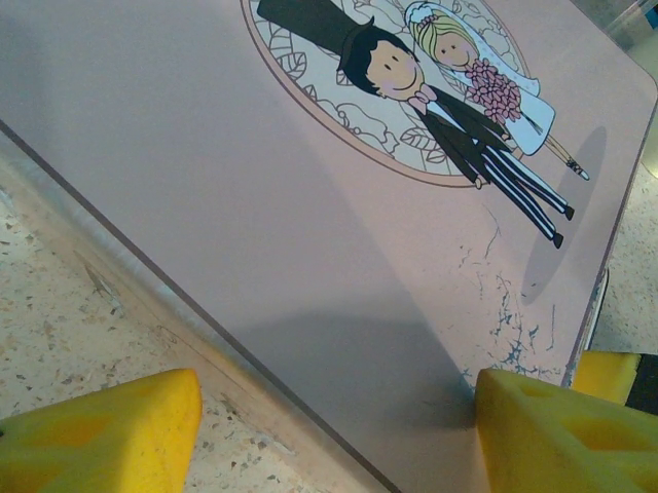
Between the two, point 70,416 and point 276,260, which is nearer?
point 70,416

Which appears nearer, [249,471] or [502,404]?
[502,404]

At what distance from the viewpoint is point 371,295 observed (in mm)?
98

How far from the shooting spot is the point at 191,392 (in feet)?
0.291

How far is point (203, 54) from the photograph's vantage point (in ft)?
0.335

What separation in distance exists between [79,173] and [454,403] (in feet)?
0.323

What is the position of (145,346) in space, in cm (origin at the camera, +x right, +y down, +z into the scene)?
(-6.8, 3.8, 14.8)

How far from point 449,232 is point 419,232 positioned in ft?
0.034

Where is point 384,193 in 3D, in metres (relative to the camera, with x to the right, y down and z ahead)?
(0.015, -0.014, 0.110)

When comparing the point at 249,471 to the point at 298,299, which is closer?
the point at 298,299

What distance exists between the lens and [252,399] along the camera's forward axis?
8.8 cm

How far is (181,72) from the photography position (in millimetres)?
98

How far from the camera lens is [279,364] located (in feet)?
0.276

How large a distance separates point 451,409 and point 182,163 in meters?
0.085

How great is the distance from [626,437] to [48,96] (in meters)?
0.127

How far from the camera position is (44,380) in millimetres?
133

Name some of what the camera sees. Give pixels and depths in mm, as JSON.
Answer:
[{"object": "speckled bench", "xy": [62, 329], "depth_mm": 140}]

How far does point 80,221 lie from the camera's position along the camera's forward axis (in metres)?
0.080
